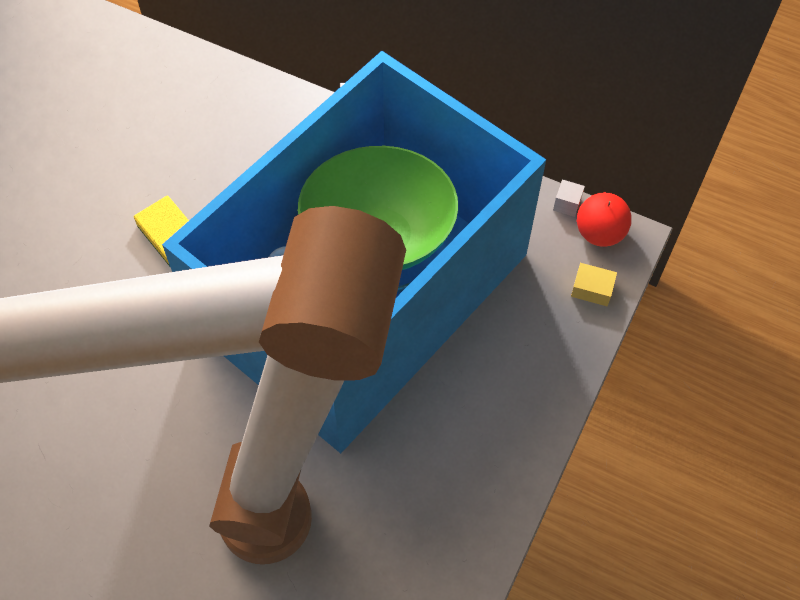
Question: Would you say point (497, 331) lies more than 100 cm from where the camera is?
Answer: Yes.

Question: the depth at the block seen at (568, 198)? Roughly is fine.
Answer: Estimated at 146 cm.

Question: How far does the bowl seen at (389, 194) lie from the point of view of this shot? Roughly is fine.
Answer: About 137 cm.

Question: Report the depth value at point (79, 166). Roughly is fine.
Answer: It's roughly 152 cm from the lens.

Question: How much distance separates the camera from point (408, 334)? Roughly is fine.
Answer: Point (408, 334) sits about 124 cm away.

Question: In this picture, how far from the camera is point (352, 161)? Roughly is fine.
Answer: Approximately 135 cm.

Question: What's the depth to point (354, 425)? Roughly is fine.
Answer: The depth is 129 cm.

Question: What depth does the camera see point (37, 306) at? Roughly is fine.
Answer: Estimated at 78 cm.

